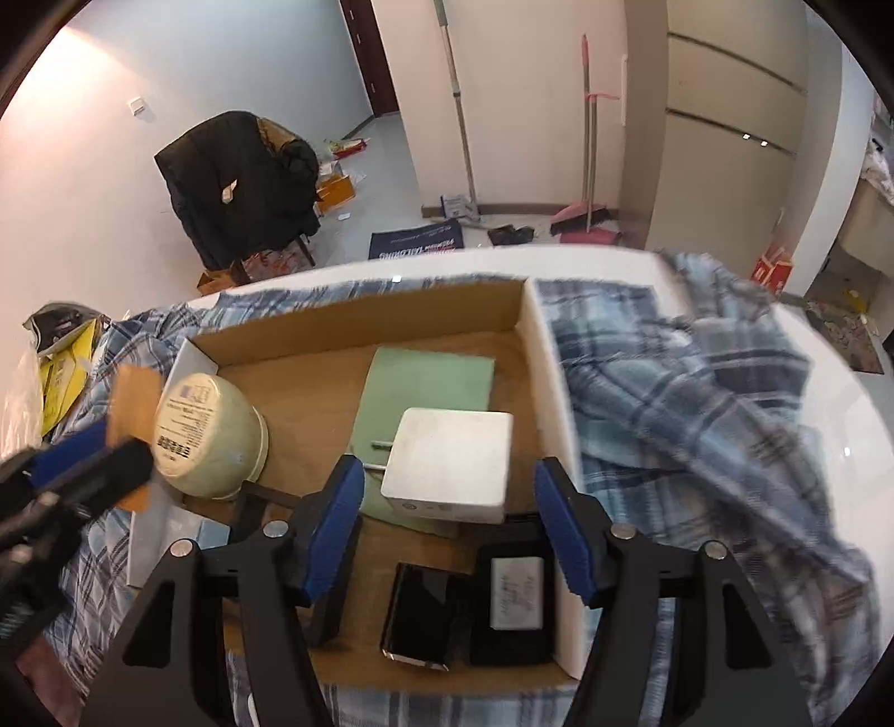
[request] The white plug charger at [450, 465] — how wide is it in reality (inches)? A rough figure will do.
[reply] 2
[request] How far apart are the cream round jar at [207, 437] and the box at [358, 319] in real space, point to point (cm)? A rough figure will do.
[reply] 11
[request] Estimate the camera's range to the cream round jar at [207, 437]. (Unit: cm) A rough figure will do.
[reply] 14
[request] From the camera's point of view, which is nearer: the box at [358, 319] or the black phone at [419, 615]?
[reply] black phone
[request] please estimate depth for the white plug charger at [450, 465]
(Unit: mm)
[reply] 133
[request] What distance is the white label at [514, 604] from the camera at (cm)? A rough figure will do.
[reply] 11
